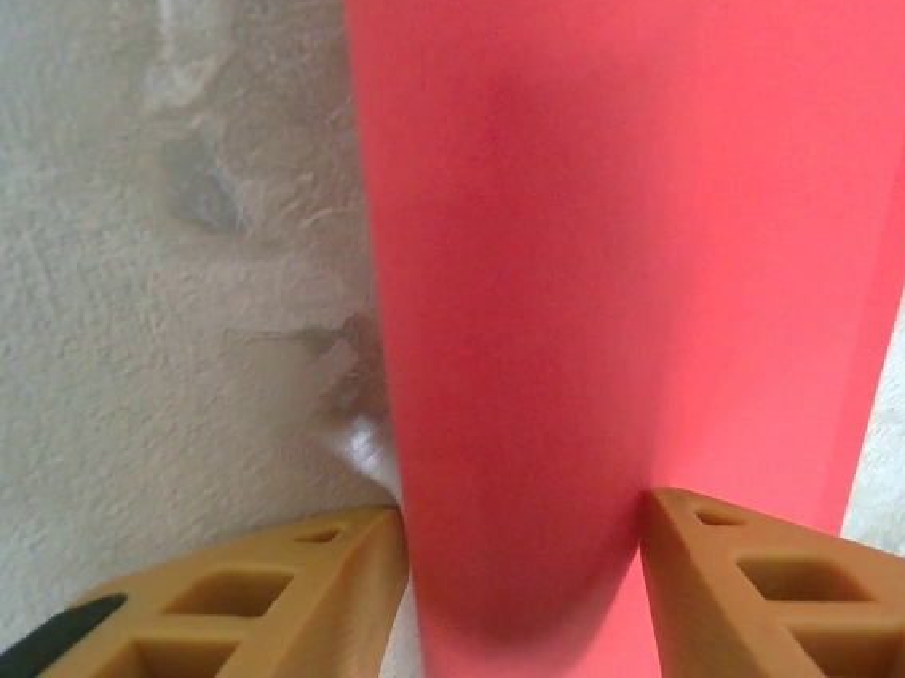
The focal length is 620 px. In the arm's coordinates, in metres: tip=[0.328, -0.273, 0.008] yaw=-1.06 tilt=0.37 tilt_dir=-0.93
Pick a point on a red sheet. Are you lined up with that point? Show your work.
Red sheet: pixel (655, 131)
Where the gripper would land: (509, 518)
Offset right in the picture: about 0.017 m
Offset up in the picture: about 0.057 m
Picture right, in the arm's axes = (cos(yaw), sin(yaw)) = (cos(-1.06), sin(-1.06)) = (0.489, -0.872)
Picture up, in the arm's axes = (-sin(yaw), cos(yaw)) = (0.872, 0.489)
Move = offset right * picture right + offset up * picture up = 0.017 * (0.489, -0.872) + 0.057 * (0.872, 0.489) = (0.058, 0.013) m
New position = tip + move = (0.328, -0.273) + (0.058, 0.013) = (0.386, -0.260) m
Length of the move = sqrt(0.058^2 + 0.013^2) = 0.059 m
Lined up (within 0.02 m)? 0.059 >= 0.02, so no
